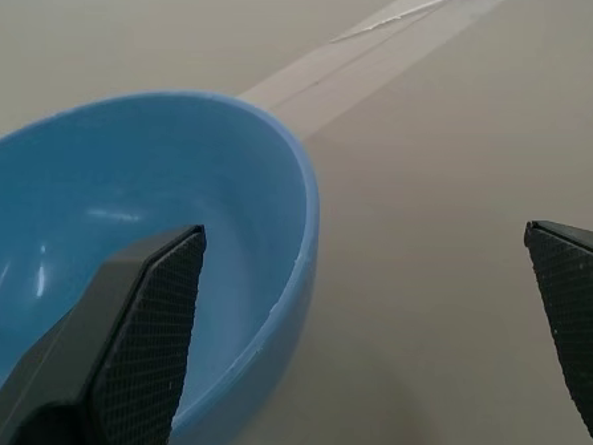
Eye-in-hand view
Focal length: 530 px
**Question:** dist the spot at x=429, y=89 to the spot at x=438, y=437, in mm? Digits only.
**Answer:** 184

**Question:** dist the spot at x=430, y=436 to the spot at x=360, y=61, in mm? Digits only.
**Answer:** 213

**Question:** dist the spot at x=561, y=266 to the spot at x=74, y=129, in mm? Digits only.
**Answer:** 182

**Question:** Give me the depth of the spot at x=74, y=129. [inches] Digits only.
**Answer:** 8.1

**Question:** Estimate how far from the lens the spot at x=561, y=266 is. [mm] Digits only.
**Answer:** 90

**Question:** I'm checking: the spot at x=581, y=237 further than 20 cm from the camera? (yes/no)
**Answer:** no

